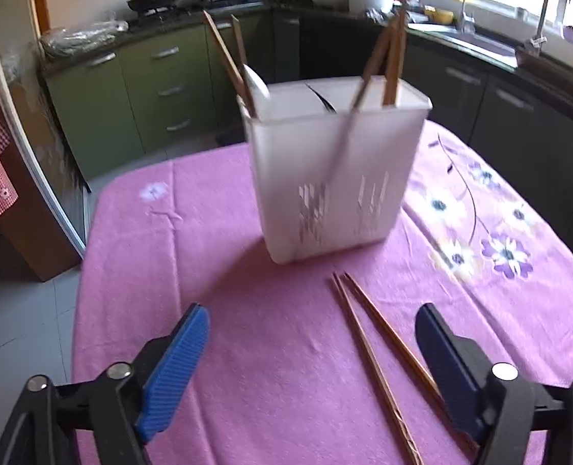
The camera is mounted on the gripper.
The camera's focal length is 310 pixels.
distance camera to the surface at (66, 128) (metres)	1.285
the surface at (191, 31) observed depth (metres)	1.328
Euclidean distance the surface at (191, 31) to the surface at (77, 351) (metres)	1.608
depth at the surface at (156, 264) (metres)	0.317
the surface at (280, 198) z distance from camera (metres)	0.246
